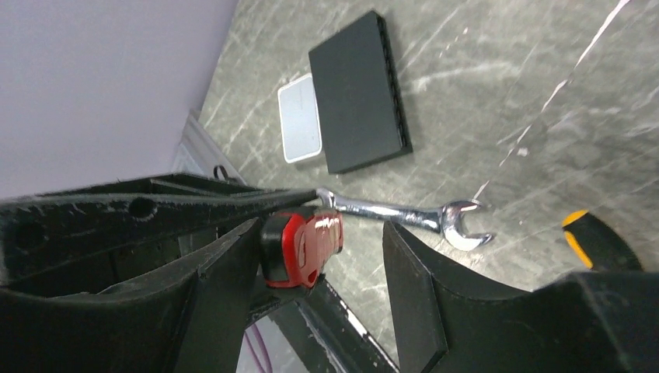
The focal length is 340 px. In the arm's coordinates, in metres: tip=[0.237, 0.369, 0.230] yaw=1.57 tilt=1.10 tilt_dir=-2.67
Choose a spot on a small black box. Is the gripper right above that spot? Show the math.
Small black box: pixel (364, 134)
Going straight down, the gripper lands at: (322, 227)
Error right in the picture: about -0.115 m (measured parallel to the ground, though from here the point appears right of the landing spot)
Error up in the picture: about 0.085 m
Picture right, in the arm's axes = (cos(yaw), sin(yaw)) = (cos(1.57), sin(1.57)) = (0.001, 1.000)
Picture up, in the arm's axes = (-sin(yaw), cos(yaw)) = (-1.000, 0.001)
Move = error right * picture right + error up * picture up = -0.115 * (0.001, 1.000) + 0.085 * (-1.000, 0.001) = (-0.085, -0.115) m
Goal = tip + move = (0.237, 0.369) + (-0.085, -0.115) = (0.152, 0.254) m
Distance to move = sqrt((-0.085)^2 + (-0.115)^2) = 0.143 m
Lined up (within 0.02 m)? 0.143 >= 0.02, so no
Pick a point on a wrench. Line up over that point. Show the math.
Wrench: pixel (440, 219)
Going straight down, the gripper lands at: (322, 227)
Error right in the picture: about -0.042 m (measured parallel to the ground, though from here the point appears right of the landing spot)
Error up in the picture: about -0.005 m (measured parallel to the ground, though from here the point appears above the landing spot)
Picture right, in the arm's axes = (cos(yaw), sin(yaw)) = (cos(1.57), sin(1.57)) = (0.001, 1.000)
Picture up, in the arm's axes = (-sin(yaw), cos(yaw)) = (-1.000, 0.001)
Move = error right * picture right + error up * picture up = -0.042 * (0.001, 1.000) + (-0.005) * (-1.000, 0.001) = (0.005, -0.042) m
Goal = tip + move = (0.237, 0.369) + (0.005, -0.042) = (0.242, 0.327) m
Distance to move = sqrt(0.005^2 + (-0.042)^2) = 0.042 m
Lined up already (within 0.02 m)? 0.042 >= 0.02, so no
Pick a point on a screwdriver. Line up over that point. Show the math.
Screwdriver: pixel (602, 250)
Going straight down, the gripper lands at: (322, 227)
Error right in the picture: about 0.085 m
Error up in the picture: about -0.021 m
Picture right, in the arm's axes = (cos(yaw), sin(yaw)) = (cos(1.57), sin(1.57)) = (0.001, 1.000)
Picture up, in the arm's axes = (-sin(yaw), cos(yaw)) = (-1.000, 0.001)
Move = error right * picture right + error up * picture up = 0.085 * (0.001, 1.000) + (-0.021) * (-1.000, 0.001) = (0.021, 0.085) m
Goal = tip + move = (0.237, 0.369) + (0.021, 0.085) = (0.258, 0.454) m
Distance to move = sqrt(0.021^2 + 0.085^2) = 0.088 m
Lined up already (within 0.02 m)? 0.088 >= 0.02, so no
